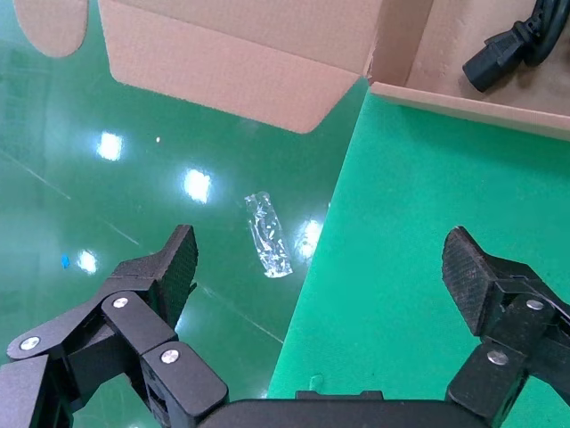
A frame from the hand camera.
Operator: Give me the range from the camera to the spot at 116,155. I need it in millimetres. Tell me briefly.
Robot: The distance from the camera to the spot at 116,155 is 522 mm.
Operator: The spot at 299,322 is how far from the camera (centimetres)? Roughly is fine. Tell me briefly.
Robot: The spot at 299,322 has a depth from the camera of 35 cm.
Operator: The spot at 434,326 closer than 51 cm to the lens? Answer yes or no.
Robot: Yes
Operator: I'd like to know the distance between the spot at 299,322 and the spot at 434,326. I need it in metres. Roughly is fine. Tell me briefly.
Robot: The distance separating the spot at 299,322 and the spot at 434,326 is roughly 0.12 m.
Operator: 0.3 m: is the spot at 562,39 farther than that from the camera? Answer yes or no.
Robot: No
